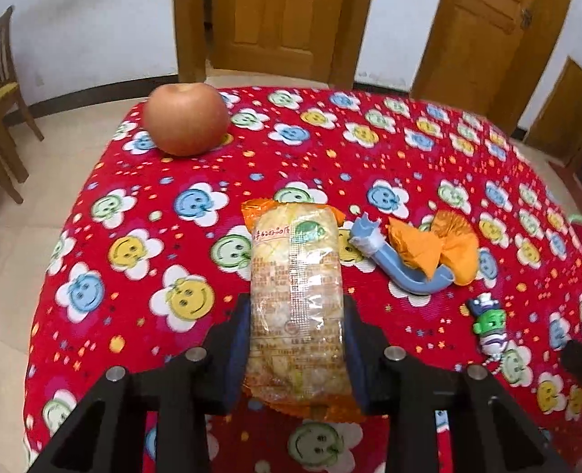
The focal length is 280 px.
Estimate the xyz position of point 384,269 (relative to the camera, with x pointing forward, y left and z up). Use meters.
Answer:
(0.168, -0.059, -0.021)

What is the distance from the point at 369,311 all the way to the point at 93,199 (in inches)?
8.78

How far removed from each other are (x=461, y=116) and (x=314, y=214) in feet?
1.218

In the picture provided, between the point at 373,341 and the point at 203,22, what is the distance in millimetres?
1768

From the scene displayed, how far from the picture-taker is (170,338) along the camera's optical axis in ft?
0.447

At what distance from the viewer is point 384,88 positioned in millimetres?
1365

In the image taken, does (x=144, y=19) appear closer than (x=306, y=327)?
No

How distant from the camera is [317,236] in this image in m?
0.119

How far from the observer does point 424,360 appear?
0.138 meters

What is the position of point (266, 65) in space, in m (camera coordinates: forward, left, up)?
(1.502, 0.158, 1.065)

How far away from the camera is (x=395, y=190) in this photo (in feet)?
0.721

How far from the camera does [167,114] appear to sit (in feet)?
0.623

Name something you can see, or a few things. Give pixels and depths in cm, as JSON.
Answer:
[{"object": "snack packet", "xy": [296, 293], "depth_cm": 10.8}]

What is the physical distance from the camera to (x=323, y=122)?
10.70 inches

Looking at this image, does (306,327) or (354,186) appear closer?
(306,327)

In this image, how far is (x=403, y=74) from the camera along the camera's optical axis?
4.197 ft

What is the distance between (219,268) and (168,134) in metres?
0.121

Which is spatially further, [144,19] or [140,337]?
[144,19]
